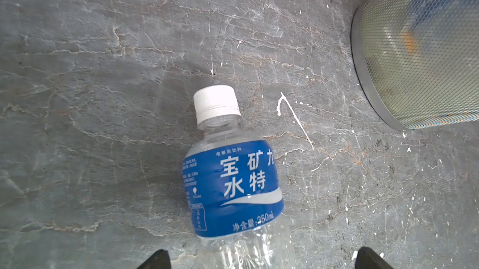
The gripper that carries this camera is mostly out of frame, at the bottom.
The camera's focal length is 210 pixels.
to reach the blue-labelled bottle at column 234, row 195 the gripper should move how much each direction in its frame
16 millimeters left; 10 millimeters up; 33 millimeters forward.
